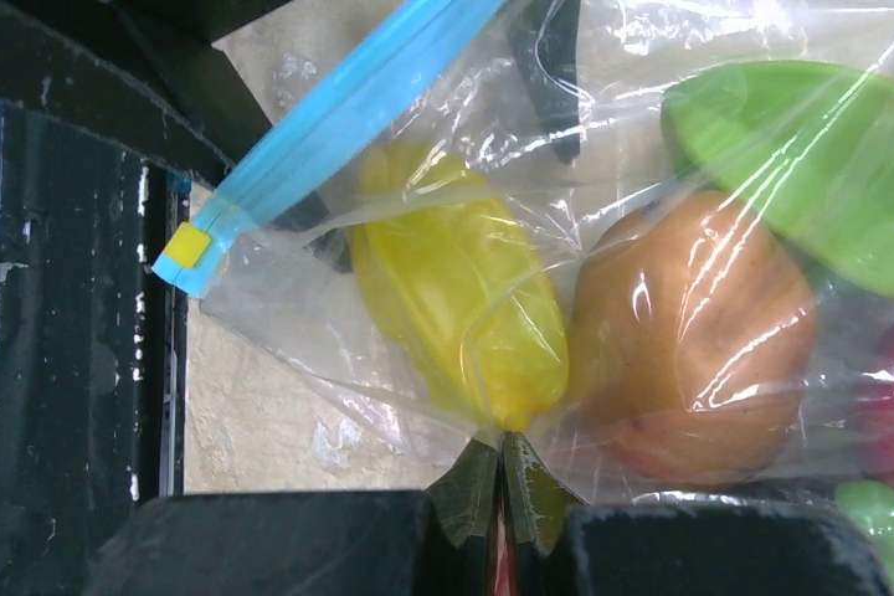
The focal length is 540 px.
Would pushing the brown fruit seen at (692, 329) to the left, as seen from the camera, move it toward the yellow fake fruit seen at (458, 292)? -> Yes.
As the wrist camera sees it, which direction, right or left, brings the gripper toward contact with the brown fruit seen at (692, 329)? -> Right.
